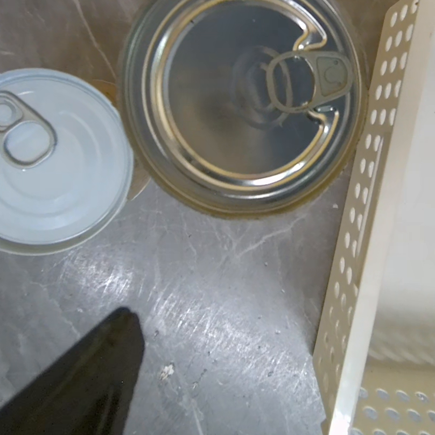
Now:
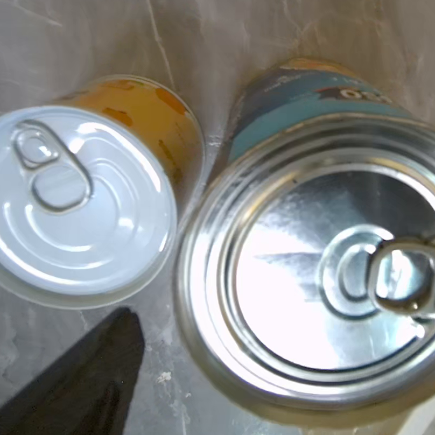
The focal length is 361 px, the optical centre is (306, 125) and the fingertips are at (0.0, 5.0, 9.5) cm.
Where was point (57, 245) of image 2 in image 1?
[35, 198]
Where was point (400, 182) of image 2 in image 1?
[266, 8]
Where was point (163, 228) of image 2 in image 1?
[121, 157]
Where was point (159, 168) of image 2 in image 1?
[107, 103]
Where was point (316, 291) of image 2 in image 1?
[235, 111]
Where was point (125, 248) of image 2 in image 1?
[94, 186]
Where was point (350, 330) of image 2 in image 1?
[269, 136]
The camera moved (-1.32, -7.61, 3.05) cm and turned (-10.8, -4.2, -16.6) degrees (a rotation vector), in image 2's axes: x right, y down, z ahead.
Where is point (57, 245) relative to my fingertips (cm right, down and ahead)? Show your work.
Match in image 1: (35, 198)
Lens distortion: small
Corrected for the turn = (35, 198) rotated by (10.8, 4.2, 16.6) degrees = (75, 56)
Shift in y = 56 - 245 = -189 px
Pixels from centre = 56 - 125 = -69 px
Depth = (focal length × move down - pixels from centre × move ahead) / shift = (361 × (-7.61) - (-69) × 3.05) / (-189) = (-2747.21 - (-210.45)) / (-189) = -2536.76 / (-189) = 13.4 cm
Right of the camera ≈ -9.3 cm
Down from the camera ≈ 4.2 cm
From the fingertips = (right, down, depth) - fingertips = (-9.3, 4.2, 13.4) - (0.0, 5.0, 9.5) = (-9.3, -0.8, 3.9) cm
Is that point where the fingertips would close? no
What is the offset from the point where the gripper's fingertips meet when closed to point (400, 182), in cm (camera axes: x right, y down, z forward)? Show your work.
Match in image 1: (266, 8)
Lens distortion: small
Corrected for the turn = (266, 8) rotated by (10.8, 4.2, 16.6) degrees = (338, -75)
Shift in y = -75 - 182 = -257 px
Pixels from centre = -75 - 125 = -200 px
Depth = (focal length × move down - pixels from centre × move ahead) / shift = (361 × (-7.61) - (-200) × 3.05) / (-257) = (-2747.21 - (-610)) / (-257) = -2137.21 / (-257) = 8.3 cm
Right of the camera = (x - centre x) × depth / focal length = (400 - 306) × 8.3 / 361 = 2.2 cm
Down from the camera = (y - centre y) × depth / focal length = (182 - 125) × 8.3 / 361 = 1.3 cm
From the fingertips = (right, down, depth) - fingertips = (2.2, 1.3, 8.3) - (0.0, 5.0, 9.5) = (2.2, -3.7, -1.2) cm
Is that point where the fingertips would close? no
